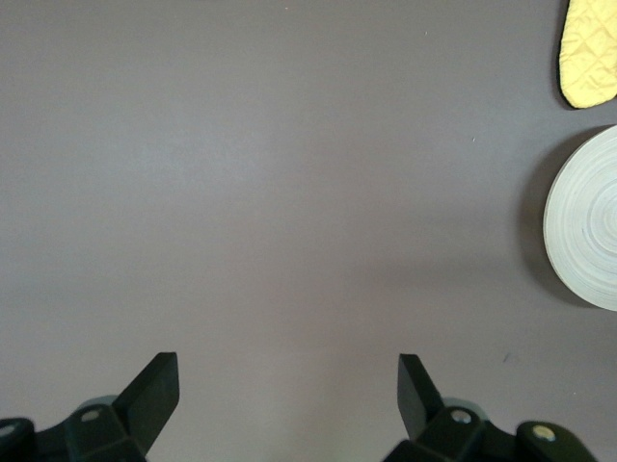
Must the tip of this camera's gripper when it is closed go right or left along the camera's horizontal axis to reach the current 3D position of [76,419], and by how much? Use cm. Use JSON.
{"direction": "left", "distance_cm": 5.4}

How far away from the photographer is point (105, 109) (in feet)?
1.968

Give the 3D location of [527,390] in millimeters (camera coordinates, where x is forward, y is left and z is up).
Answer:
(649, -379, -272)

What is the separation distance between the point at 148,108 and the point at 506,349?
2.370ft

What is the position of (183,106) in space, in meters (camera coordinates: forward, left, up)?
(0.596, 0.205, 0.207)

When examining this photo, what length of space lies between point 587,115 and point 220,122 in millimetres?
581

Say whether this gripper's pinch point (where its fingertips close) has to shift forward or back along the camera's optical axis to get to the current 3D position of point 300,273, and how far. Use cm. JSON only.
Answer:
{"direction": "forward", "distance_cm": 46.4}

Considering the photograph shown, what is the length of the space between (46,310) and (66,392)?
15.6cm

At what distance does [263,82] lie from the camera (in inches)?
23.09

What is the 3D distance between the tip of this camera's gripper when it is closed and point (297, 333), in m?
0.492

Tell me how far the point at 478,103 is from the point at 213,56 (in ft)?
1.389

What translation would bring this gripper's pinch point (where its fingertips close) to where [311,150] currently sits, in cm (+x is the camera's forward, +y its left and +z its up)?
(43.4, -1.1, 19.8)

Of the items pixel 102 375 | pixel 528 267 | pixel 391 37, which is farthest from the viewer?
pixel 102 375

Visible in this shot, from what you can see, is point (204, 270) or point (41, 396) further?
point (41, 396)

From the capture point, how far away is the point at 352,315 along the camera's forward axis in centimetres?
63.7

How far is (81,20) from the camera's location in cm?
58.2

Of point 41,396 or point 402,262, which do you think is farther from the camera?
point 41,396

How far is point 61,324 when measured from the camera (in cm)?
65.4

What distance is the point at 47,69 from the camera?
1.947 ft

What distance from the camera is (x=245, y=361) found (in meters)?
0.655

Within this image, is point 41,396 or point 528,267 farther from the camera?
point 41,396

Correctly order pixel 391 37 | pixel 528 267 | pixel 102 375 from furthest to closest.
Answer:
pixel 102 375, pixel 528 267, pixel 391 37

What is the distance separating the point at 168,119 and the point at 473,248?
54.2 cm

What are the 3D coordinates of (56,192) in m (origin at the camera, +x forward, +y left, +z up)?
(0.621, 0.428, 0.072)

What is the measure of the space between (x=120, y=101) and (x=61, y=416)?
1.885ft

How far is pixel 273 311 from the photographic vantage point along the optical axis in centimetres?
64.0

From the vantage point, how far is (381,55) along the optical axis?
0.577 meters
